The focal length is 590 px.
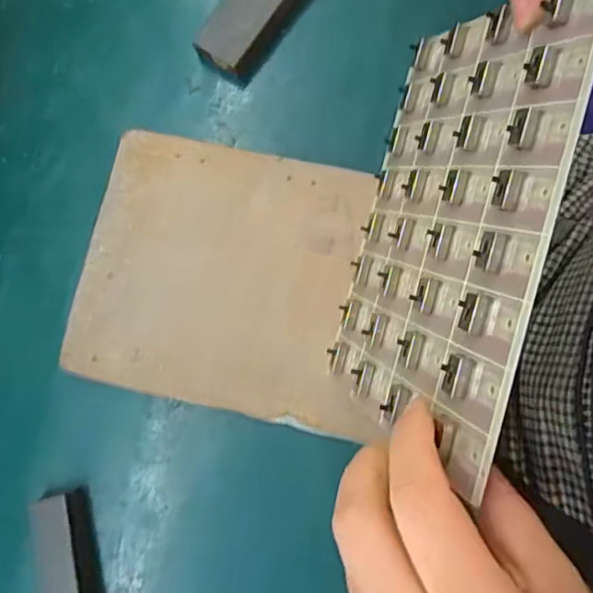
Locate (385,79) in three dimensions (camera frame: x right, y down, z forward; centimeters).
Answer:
(5.2, -12.7, 32.7)

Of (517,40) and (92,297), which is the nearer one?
(517,40)

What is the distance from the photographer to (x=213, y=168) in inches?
12.22

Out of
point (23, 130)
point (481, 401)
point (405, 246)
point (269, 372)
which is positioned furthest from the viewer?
point (23, 130)

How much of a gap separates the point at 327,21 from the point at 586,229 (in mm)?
230

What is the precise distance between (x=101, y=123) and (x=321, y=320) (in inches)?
6.44

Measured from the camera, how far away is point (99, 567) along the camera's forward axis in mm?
312

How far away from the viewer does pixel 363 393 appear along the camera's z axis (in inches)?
9.94

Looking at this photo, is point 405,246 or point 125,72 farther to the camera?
point 125,72

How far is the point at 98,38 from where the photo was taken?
1.096 feet

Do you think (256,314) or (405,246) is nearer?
(405,246)

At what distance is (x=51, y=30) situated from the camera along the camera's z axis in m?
0.335

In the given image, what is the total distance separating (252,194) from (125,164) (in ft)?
0.230

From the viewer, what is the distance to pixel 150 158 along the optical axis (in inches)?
12.37

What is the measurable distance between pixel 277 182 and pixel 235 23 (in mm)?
92

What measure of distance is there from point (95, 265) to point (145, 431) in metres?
0.088

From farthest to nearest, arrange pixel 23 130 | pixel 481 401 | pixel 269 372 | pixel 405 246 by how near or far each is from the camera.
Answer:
1. pixel 23 130
2. pixel 269 372
3. pixel 405 246
4. pixel 481 401

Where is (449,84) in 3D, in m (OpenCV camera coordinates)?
(0.065, -0.090, 0.237)

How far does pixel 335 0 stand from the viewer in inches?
12.60

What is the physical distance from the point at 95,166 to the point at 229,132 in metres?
0.076

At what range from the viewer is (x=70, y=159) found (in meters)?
0.327

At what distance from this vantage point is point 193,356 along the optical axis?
302mm

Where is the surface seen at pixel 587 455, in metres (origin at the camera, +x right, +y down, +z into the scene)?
(0.161, 0.085, 0.326)
